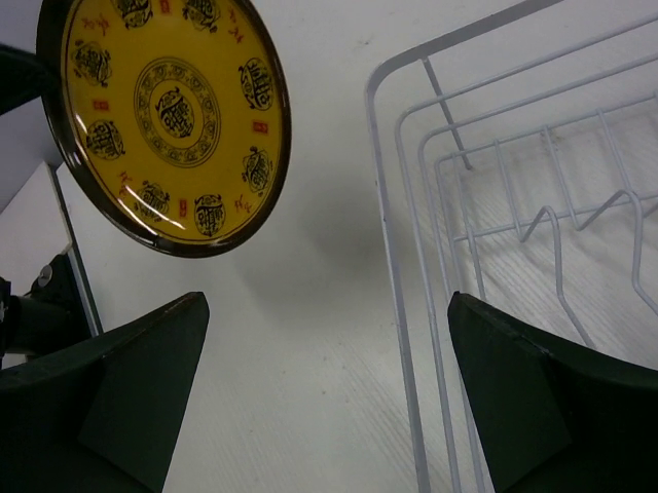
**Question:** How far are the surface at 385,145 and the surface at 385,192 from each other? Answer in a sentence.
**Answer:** The Euclidean distance from the surface at 385,145 to the surface at 385,192 measures 14.3 centimetres.

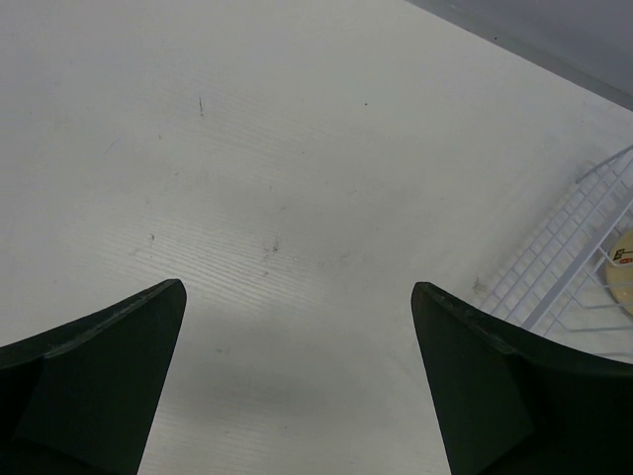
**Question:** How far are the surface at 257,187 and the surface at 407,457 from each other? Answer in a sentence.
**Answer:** The Euclidean distance from the surface at 257,187 to the surface at 407,457 measures 25.6 centimetres.

